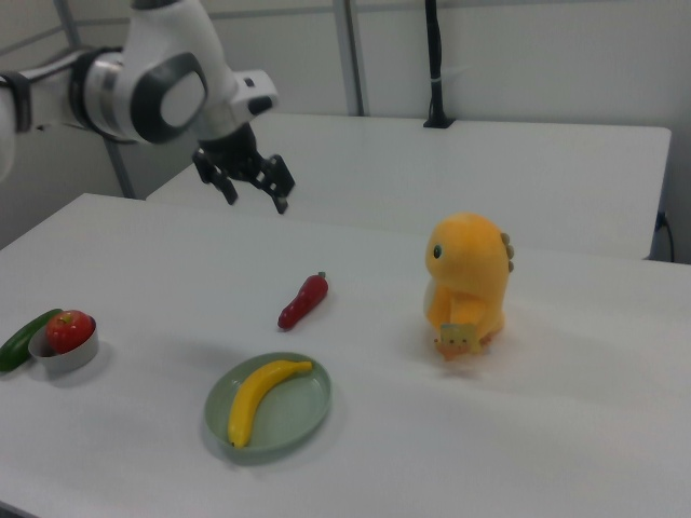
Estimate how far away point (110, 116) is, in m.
0.74
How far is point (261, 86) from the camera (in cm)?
86.0
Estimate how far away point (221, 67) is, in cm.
81.1
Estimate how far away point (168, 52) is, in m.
0.74
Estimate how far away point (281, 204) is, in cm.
97.6
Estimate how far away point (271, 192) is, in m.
0.95
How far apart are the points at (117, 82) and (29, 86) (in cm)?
9.3
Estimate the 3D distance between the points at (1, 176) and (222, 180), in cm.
39.9
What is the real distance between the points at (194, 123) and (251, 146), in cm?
9.1
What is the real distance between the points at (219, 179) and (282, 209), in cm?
10.2
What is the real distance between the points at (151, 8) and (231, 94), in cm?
14.2
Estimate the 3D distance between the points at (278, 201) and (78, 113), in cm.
30.6
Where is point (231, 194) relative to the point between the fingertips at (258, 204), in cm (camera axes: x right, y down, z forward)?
-4.3, -1.6, 0.7
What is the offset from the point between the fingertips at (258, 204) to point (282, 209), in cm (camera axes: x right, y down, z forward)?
3.9, 1.0, -2.8
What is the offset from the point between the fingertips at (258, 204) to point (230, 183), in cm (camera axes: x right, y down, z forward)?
-4.3, -3.2, -0.1
